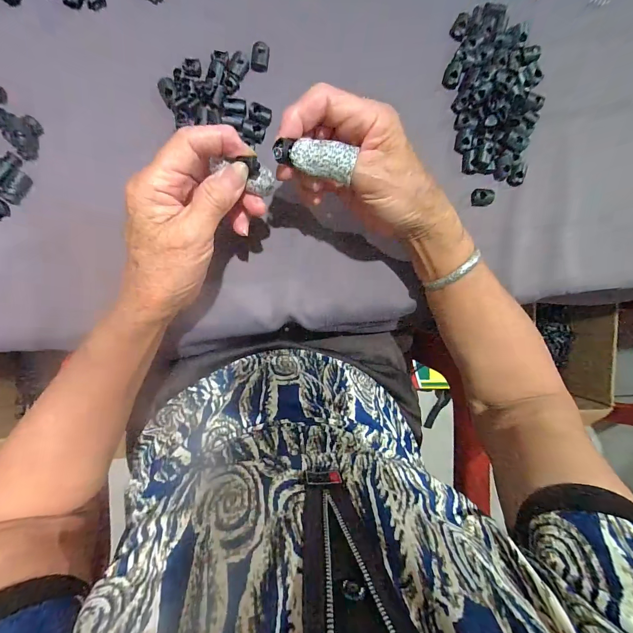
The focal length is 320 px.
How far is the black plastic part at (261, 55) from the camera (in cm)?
29.9
